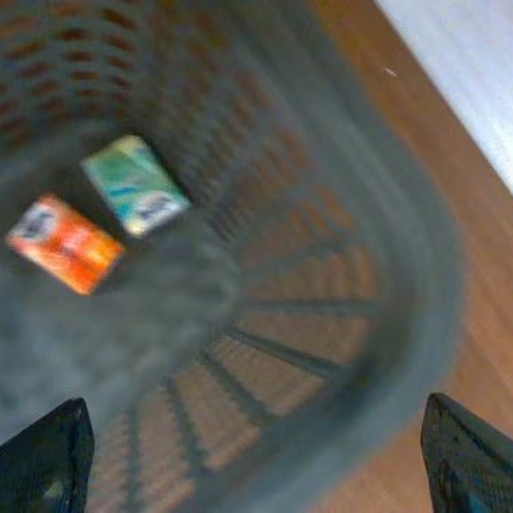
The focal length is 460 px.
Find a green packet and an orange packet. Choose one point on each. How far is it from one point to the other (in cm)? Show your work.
Green packet: pixel (140, 193), depth ~ 38.7 cm
Orange packet: pixel (57, 240), depth ~ 36.8 cm
Difference across the image ~ 7.3 cm
Depth difference = 38.7 - 36.8 = 1.9 cm
Distance = sqrt(difference across the image**2 + depth difference**2) = sqrt(7.3**2 + 1.9**2) = 7.5 cm
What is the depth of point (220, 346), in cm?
37.5
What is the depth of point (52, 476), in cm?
7.8
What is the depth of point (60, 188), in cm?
40.1
